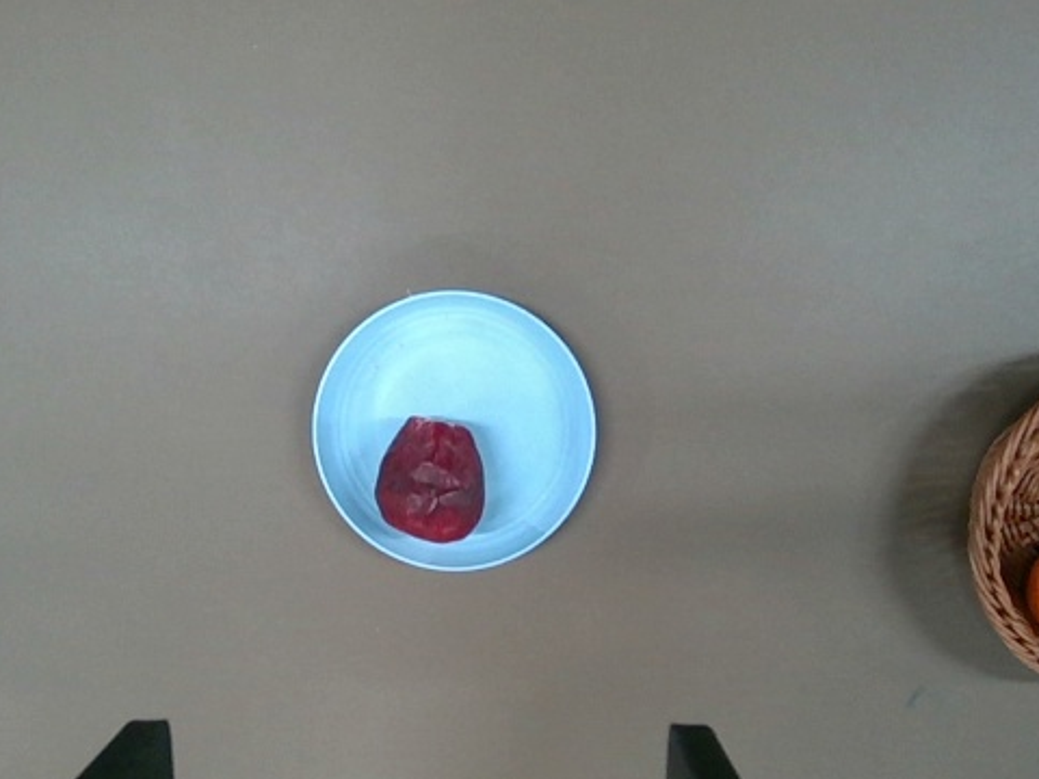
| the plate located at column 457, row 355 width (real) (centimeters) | 20.0 |
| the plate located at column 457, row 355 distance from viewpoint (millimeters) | 602 |
